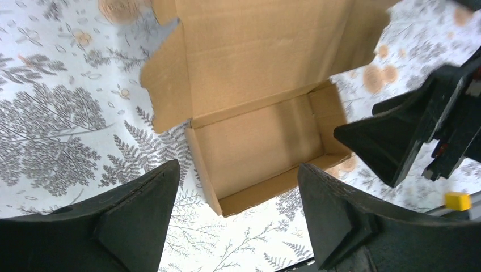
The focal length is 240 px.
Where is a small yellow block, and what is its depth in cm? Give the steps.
Pixel: (456, 199)
Edges: (458, 192), (458, 210)
Apparent span = 210 - 192 = 18 px
Actual span: about 3.1 cm
Depth = focal length * actual span / apparent span = 240 * 3.1 / 18 = 41.3 cm
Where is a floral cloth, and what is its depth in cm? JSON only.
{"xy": [80, 144], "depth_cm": 24.0}
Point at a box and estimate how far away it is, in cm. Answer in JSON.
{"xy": [237, 71], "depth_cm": 21.9}
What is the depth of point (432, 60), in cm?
44.2
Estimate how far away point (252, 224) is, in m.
0.301
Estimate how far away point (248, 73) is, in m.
0.227
